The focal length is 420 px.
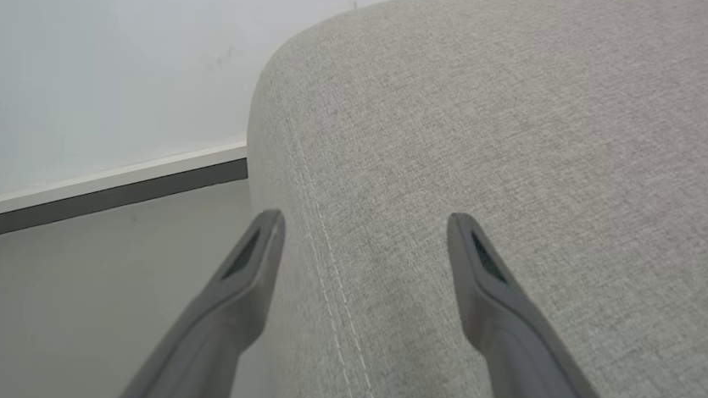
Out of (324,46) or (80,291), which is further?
(80,291)

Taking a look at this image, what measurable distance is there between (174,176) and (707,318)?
0.67 metres

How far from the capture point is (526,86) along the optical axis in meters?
0.20

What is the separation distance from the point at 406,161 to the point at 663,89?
0.12 meters

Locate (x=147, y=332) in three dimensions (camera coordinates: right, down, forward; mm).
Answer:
(-257, 166, 521)

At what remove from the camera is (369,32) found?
283mm

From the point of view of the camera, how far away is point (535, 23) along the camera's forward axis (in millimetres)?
243

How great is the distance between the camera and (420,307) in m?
0.15

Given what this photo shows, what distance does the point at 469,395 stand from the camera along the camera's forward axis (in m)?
0.12

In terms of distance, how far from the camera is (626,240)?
13.6 cm

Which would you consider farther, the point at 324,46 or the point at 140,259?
the point at 140,259

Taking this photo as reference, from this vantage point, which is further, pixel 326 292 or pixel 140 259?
pixel 140 259

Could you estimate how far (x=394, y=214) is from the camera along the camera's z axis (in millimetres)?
174

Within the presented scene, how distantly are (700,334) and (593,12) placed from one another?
0.672ft

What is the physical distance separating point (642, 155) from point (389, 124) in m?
0.11

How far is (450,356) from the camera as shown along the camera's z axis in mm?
132

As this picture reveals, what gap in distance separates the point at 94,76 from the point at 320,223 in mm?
496

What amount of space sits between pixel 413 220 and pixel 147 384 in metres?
0.12

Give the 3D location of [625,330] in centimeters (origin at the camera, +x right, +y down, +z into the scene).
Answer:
(8.1, 3.9, 11.8)

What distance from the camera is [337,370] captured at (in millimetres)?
154

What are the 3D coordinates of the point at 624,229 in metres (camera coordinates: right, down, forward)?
(0.094, 0.011, 0.139)

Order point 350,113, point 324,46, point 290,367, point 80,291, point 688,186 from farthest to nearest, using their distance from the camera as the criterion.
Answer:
point 80,291
point 324,46
point 350,113
point 290,367
point 688,186

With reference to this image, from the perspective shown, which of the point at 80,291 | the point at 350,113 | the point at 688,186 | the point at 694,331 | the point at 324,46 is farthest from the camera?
the point at 80,291
